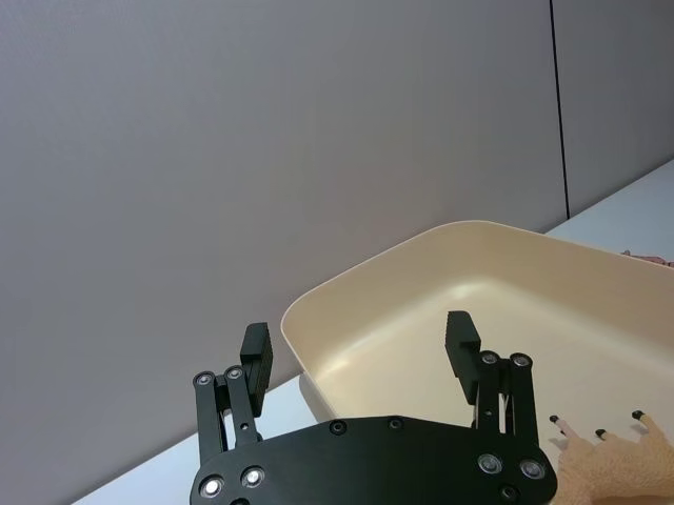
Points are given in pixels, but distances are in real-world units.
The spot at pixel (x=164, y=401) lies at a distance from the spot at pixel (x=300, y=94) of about 28.4cm.
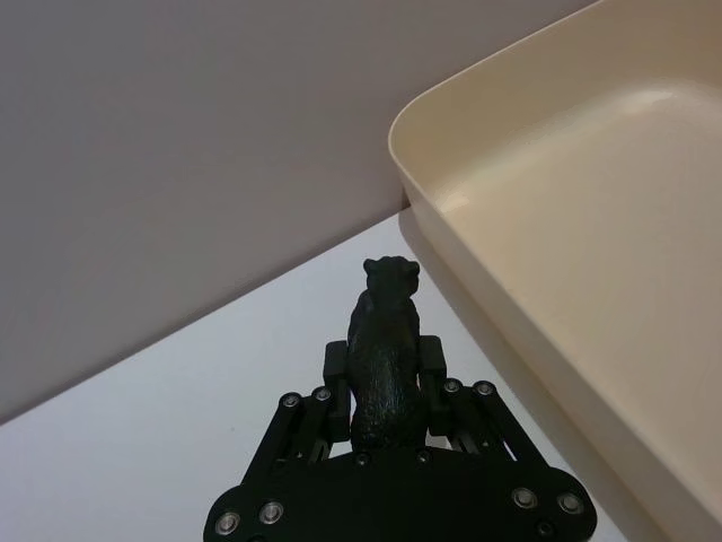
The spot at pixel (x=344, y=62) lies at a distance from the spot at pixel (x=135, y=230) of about 14.4cm.
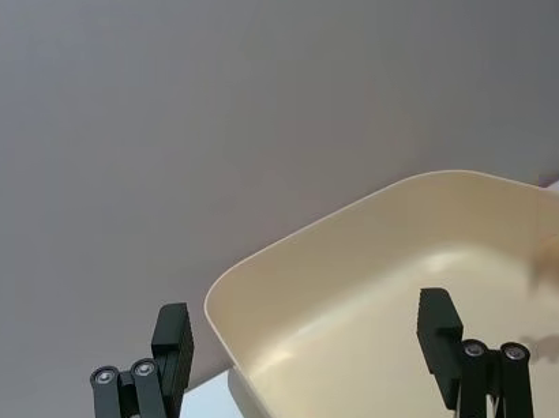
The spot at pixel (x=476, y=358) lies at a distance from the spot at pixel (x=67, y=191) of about 25.5cm.
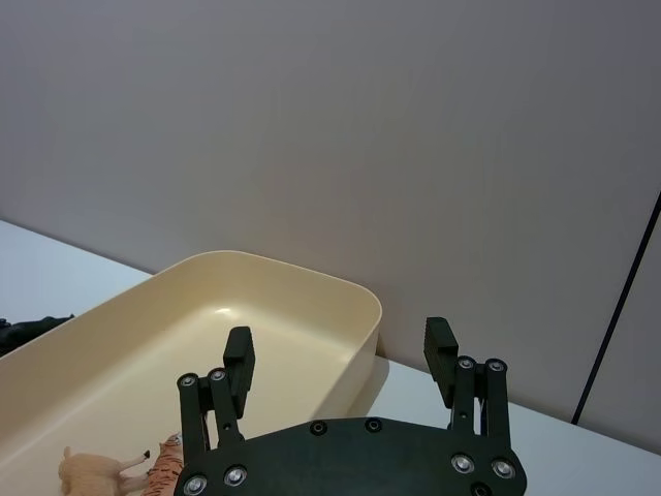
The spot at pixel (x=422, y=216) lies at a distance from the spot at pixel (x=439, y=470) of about 28.7cm.
